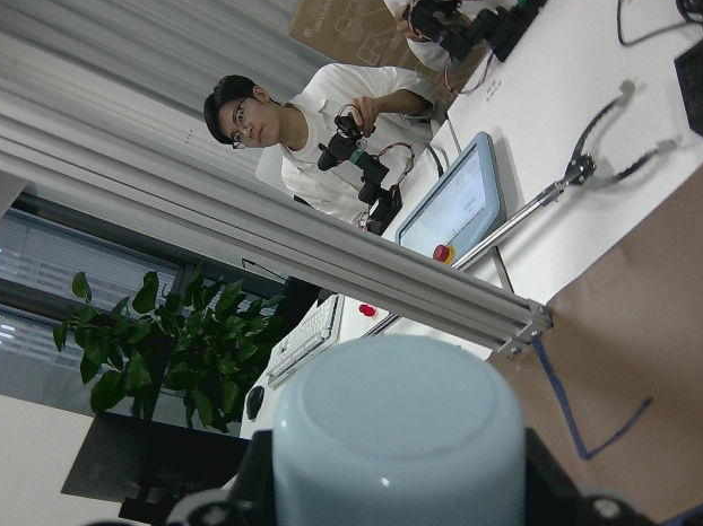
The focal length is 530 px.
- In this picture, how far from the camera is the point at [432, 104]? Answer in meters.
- 1.446m
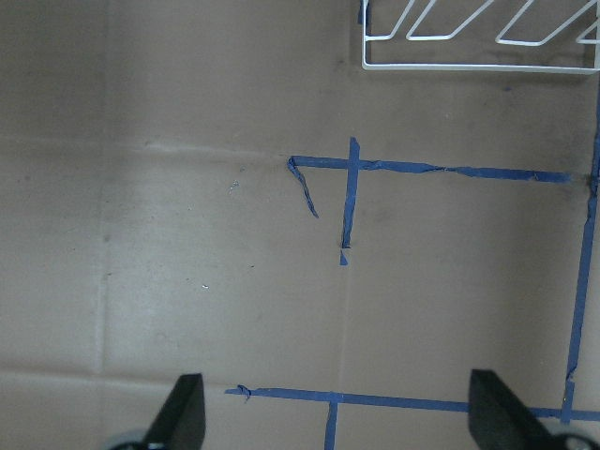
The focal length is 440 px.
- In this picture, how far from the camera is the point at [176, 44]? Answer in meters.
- 0.428m
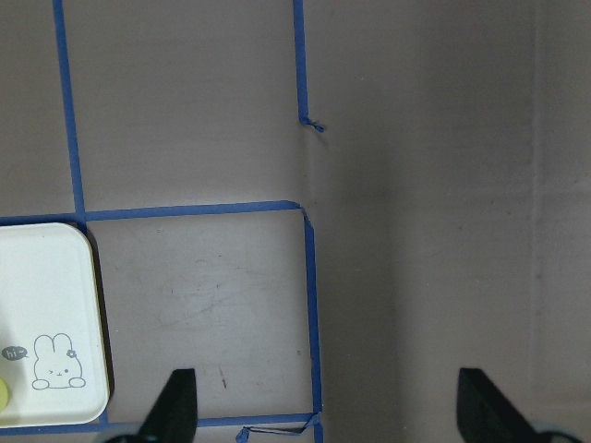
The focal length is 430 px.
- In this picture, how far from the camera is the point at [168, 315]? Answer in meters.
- 0.465m
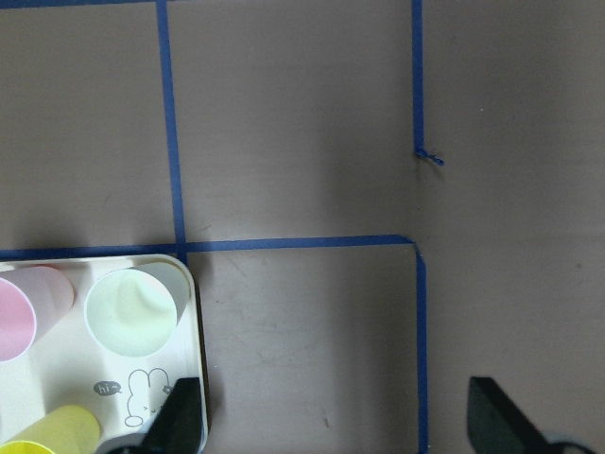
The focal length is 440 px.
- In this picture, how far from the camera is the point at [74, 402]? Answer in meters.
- 0.460m
